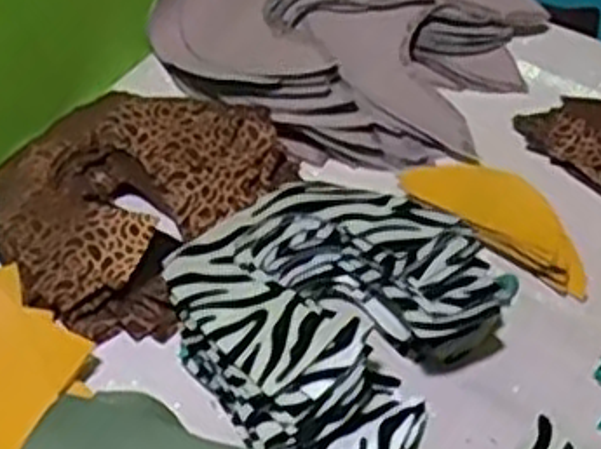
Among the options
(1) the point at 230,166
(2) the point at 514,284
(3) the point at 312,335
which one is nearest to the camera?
(3) the point at 312,335

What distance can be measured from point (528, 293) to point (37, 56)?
369mm

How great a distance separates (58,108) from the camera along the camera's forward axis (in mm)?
760

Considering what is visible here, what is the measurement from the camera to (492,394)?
1.978 ft

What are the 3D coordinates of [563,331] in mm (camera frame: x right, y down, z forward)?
(159, 65, 632)

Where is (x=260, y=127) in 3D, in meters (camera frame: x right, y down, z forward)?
(-0.027, -0.066, 0.715)

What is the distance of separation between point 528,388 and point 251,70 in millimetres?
290

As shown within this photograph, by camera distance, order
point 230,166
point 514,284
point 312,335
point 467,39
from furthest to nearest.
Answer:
point 467,39 → point 230,166 → point 514,284 → point 312,335

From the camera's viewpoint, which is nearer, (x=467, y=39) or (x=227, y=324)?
(x=227, y=324)

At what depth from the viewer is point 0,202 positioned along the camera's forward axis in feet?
2.28

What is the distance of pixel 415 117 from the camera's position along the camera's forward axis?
29.36 inches

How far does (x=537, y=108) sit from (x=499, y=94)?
3.5cm

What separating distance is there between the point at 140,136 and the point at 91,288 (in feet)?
0.41

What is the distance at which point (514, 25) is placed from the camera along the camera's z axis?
77.3cm

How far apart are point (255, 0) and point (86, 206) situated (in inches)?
8.39

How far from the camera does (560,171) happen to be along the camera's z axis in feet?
2.33

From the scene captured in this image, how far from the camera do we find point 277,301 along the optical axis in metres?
0.59

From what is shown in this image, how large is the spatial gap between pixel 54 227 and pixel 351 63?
0.24m

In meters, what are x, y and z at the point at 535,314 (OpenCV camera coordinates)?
(0.144, 0.055, 0.640)

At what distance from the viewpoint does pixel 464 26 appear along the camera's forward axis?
0.78 m

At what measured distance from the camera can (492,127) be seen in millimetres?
738

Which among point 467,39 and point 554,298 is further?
point 467,39

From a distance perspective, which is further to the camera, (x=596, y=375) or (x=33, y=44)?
(x=33, y=44)
